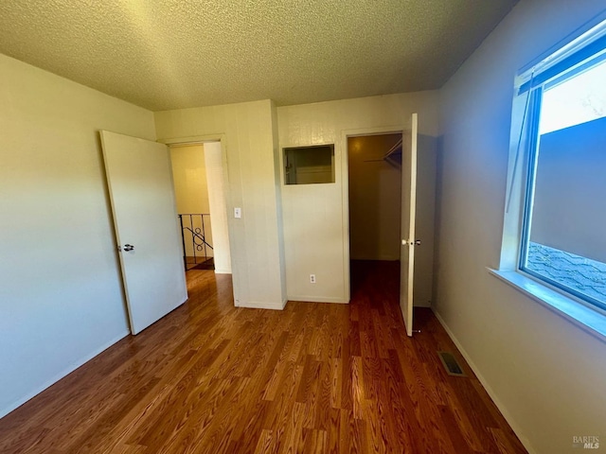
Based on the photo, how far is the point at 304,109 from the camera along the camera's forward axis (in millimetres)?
2678

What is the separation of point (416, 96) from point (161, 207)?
303 cm

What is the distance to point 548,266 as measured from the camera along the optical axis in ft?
4.01

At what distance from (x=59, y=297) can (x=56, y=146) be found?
1182 millimetres

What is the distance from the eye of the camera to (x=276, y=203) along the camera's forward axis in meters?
2.70

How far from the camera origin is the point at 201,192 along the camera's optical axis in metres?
5.24

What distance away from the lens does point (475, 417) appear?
4.57ft

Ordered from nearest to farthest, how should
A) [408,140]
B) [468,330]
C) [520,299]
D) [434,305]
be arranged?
[520,299] < [468,330] < [408,140] < [434,305]

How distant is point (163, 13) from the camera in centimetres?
129

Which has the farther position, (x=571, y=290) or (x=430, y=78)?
(x=430, y=78)

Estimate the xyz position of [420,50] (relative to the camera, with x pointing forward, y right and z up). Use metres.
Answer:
(1.70, 0.85, 1.27)

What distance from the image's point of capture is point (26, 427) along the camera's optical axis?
1.46 meters

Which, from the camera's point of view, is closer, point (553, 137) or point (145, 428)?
point (553, 137)

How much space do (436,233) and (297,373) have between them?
6.31 feet

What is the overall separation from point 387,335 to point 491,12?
242 centimetres

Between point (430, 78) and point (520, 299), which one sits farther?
point (430, 78)

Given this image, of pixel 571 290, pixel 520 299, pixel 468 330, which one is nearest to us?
pixel 571 290

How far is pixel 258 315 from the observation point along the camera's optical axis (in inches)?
107

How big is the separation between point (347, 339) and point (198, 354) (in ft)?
4.37

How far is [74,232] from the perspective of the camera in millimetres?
1957

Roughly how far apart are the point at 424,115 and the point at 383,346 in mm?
2292

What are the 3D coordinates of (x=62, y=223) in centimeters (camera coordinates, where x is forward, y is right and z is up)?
(187, -190, 3)

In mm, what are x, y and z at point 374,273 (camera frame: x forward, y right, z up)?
(3930, 1186, -777)
